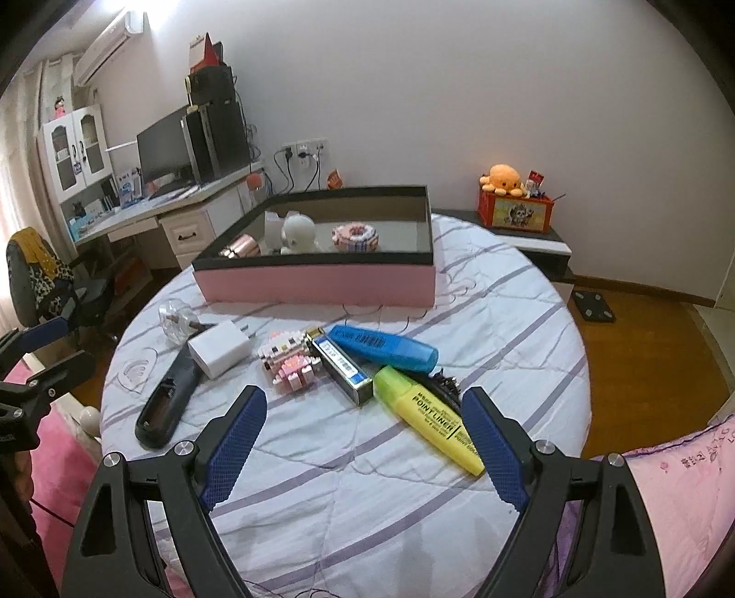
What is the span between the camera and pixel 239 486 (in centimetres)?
15.1

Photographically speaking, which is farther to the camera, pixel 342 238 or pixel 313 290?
pixel 342 238

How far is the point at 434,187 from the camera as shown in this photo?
1.258 meters

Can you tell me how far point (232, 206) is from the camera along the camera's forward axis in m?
1.112

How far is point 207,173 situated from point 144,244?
1.406 metres

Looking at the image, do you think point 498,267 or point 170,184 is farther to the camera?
point 170,184

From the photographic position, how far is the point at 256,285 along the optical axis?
297 mm

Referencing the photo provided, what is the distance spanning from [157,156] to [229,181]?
2.296ft

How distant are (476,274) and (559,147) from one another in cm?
129.7

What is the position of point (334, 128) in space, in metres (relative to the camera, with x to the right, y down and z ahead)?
(-0.130, -0.893, 1.139)

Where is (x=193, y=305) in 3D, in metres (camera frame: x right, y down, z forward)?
(-0.219, -0.012, 0.322)

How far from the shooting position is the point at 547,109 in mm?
840

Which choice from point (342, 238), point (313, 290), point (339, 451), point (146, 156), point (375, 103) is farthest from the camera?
point (146, 156)

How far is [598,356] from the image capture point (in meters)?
0.981

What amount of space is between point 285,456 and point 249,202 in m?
1.311

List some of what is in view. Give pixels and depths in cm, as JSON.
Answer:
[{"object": "quilt-covered round bench", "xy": [368, 506], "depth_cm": 13.9}]

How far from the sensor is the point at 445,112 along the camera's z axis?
3.283ft

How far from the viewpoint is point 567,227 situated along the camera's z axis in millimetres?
1196
